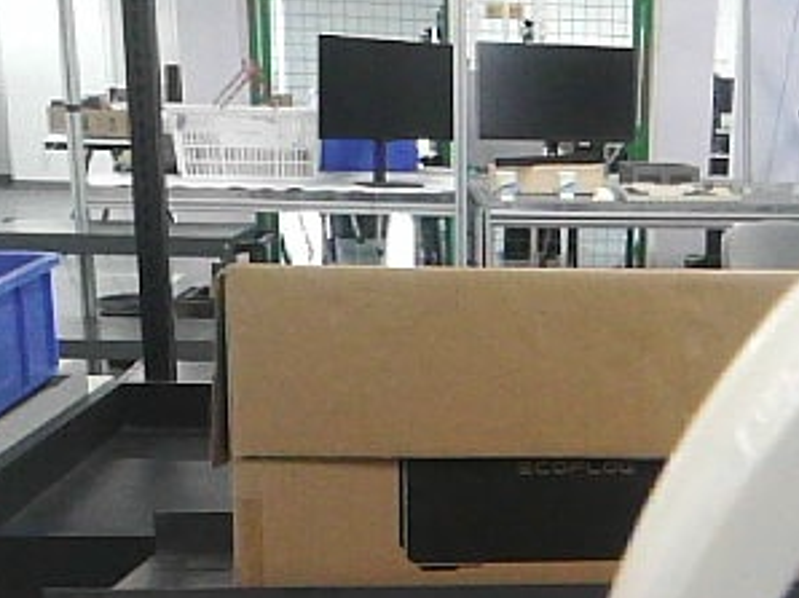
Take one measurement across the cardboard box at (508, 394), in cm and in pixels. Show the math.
True span ≈ 20.8 cm
Edge pixels: (508, 272), (508, 580)
Span in pixels = 580 − 272 = 308 px
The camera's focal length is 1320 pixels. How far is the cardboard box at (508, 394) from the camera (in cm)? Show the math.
Depth = focal length × true span ÷ span in pixels = 1320 × 20.8 ÷ 308 = 89.1 cm
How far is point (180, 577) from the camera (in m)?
1.020
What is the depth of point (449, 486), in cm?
87.9
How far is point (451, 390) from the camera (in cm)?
86.7
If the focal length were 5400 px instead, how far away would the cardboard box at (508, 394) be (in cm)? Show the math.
Depth = focal length × true span ÷ span in pixels = 5400 × 20.8 ÷ 308 = 364.7 cm
